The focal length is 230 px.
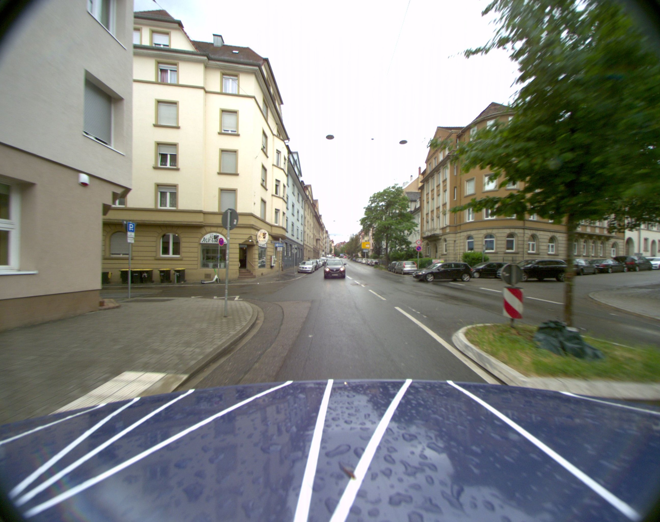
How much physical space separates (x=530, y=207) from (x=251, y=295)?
11.1 metres

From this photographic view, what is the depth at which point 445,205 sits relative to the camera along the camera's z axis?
103ft

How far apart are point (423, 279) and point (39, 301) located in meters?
17.8

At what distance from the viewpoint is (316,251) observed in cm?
7150

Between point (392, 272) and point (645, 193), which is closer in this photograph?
point (645, 193)

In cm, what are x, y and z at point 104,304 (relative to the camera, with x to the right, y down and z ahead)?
(-779, 140, 796)

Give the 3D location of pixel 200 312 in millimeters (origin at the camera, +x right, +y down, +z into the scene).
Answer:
(-4223, 1560, 7487)

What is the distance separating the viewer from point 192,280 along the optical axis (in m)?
18.0

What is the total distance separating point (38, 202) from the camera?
5278 mm

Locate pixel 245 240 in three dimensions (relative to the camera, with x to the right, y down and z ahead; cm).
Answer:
(-682, -181, 1850)

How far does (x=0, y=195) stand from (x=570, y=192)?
429 inches

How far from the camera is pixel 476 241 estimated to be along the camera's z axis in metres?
26.4

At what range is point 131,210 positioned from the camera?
16896 mm

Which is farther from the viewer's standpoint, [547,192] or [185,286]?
[185,286]

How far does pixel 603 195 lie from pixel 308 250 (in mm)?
50870

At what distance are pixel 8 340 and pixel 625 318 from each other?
53.7 ft

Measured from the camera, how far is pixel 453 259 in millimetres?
29485

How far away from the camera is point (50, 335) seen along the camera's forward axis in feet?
16.4

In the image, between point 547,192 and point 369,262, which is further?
point 369,262

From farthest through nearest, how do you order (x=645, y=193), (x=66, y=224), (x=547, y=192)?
(x=66, y=224)
(x=547, y=192)
(x=645, y=193)

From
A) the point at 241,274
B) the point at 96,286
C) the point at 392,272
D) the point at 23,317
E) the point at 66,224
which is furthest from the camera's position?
the point at 392,272

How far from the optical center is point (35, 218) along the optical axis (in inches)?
206

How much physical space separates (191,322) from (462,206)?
30945 mm
